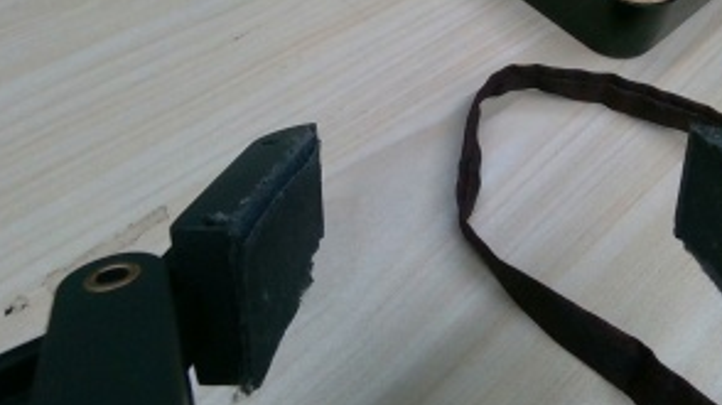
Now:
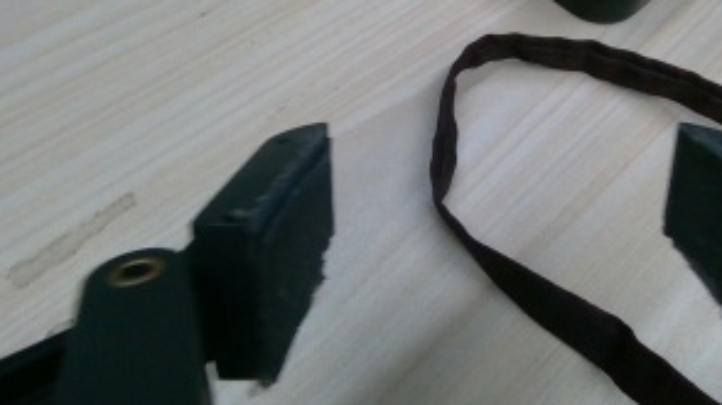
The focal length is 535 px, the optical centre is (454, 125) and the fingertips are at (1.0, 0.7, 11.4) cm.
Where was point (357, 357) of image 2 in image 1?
[381, 372]
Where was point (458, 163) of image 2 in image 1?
[481, 186]
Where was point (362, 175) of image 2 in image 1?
[388, 196]
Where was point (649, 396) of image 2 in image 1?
out of view
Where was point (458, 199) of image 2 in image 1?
[482, 221]
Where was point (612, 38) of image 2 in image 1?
[629, 72]
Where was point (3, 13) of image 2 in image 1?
[47, 31]
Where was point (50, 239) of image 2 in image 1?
[85, 248]
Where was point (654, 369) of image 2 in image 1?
[675, 390]
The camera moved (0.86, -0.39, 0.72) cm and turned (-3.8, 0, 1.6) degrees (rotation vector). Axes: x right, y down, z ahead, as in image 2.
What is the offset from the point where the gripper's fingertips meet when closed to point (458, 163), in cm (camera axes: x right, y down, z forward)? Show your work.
In image 1: (481, 186)
Lens distortion: small
With the camera's turn undone = (481, 186) rotated by (3.8, 0, -1.6) degrees = (482, 150)
Disparity in x = 482 - 458 = 24 px
Pixels from centre = 482 - 454 = 28 px
Depth = (focal length × move right - pixels from centre × move ahead) / disparity = (535 × 0.86 - 28 × 0.72) / 24 = (460.1 - 20.16) / 24 = 439.94 / 24 = 18.3 cm
Right of the camera = (x - centre x) × depth / focal length = (458 - 454) × 18.3 / 535 = 0.1 cm
Down from the camera = (y - centre y) × depth / focal length = (163 - 125) × 18.3 / 535 = 1.3 cm
From the fingertips = (right, down, depth) - fingertips = (0.1, 1.3, 18.3) - (1.0, 0.7, 11.4) = (-0.9, 0.6, 6.9) cm
Would the fingertips close on that exact spot? no
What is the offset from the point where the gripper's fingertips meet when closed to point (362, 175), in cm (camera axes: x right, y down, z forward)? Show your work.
In image 1: (388, 196)
Lens distortion: small
With the camera's turn undone = (388, 196) rotated by (3.8, 0, -1.6) degrees = (390, 162)
Disparity in x = 390 - 362 = 28 px
Pixels from centre = 390 - 454 = -64 px
Depth = (focal length × move right - pixels from centre × move ahead) / disparity = (535 × 0.86 - (-64) × 0.72) / 28 = (460.1 - (-46.08)) / 28 = 506.18 / 28 = 18.1 cm
Right of the camera = (x - centre x) × depth / focal length = (362 - 454) × 18.1 / 535 = -3.1 cm
Down from the camera = (y - centre y) × depth / focal length = (175 - 125) × 18.1 / 535 = 1.7 cm
From the fingertips = (right, down, depth) - fingertips = (-3.1, 1.7, 18.1) - (1.0, 0.7, 11.4) = (-4.1, 1.0, 6.7) cm
Would the fingertips close on that exact spot? no
